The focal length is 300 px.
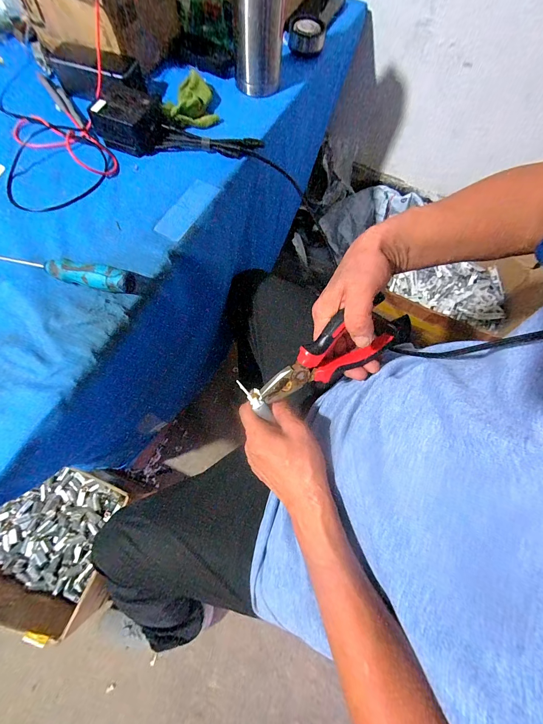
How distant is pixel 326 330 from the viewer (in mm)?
304

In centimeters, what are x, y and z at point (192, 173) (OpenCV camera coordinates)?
(-11.9, -28.4, 45.2)

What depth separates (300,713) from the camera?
0.699 metres

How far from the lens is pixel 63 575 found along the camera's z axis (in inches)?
28.65

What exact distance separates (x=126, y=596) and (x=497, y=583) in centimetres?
54.2

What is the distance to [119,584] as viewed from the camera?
0.469 metres

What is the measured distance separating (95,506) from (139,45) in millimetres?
987

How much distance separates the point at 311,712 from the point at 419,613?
82.3 centimetres

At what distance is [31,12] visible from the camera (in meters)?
0.487

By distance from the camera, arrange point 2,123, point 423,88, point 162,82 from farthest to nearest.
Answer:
point 423,88
point 162,82
point 2,123

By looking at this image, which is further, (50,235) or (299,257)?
(299,257)

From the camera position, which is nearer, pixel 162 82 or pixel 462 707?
pixel 462 707

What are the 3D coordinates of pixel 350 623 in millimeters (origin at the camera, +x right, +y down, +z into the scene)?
(64, 212, 243)

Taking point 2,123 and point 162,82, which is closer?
point 2,123

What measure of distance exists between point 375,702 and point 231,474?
31.9 cm

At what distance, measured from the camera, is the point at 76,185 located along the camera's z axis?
0.428m

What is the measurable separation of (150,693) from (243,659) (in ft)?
0.746

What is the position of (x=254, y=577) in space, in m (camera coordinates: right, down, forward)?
(-0.020, 0.251, 0.349)

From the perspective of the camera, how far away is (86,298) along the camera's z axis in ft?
1.200

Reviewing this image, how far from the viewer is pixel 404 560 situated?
22.2 cm

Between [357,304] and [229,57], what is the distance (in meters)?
0.594

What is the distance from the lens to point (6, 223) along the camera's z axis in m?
0.405

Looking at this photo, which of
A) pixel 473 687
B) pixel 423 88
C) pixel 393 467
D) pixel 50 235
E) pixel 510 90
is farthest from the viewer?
pixel 423 88
